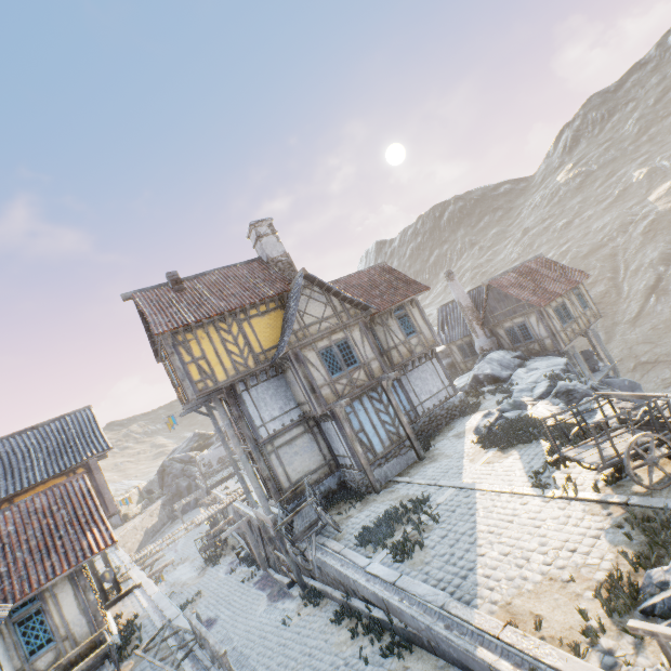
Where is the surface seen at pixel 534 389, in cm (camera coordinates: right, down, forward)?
(956, 260, 1678)

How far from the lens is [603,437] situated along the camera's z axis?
28.9 ft

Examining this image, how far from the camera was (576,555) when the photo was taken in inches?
270

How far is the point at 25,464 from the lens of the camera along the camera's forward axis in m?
16.9

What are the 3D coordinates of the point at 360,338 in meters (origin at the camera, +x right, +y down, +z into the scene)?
(1.19, 0.14, 16.37)

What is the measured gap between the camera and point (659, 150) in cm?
6600

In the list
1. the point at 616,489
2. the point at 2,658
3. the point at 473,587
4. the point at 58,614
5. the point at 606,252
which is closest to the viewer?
the point at 473,587

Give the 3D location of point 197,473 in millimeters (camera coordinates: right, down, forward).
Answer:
(-19697, 19707, 49005)

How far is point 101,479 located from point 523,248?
277 ft

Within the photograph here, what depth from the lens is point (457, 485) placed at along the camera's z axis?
460 inches

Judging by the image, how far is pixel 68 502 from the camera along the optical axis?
45.5 ft

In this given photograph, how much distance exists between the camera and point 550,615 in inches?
234

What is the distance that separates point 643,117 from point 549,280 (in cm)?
8983

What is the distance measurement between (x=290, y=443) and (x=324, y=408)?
9.12ft

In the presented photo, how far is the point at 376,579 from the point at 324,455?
25.4 feet

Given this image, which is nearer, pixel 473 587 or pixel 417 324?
pixel 473 587

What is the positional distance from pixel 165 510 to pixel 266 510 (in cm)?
4143

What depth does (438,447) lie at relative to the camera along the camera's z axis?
52.6ft

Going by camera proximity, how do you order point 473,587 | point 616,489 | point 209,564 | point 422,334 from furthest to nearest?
1. point 209,564
2. point 422,334
3. point 616,489
4. point 473,587

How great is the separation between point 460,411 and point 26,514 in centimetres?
1981

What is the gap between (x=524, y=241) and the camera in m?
80.2

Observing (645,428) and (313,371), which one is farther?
(313,371)
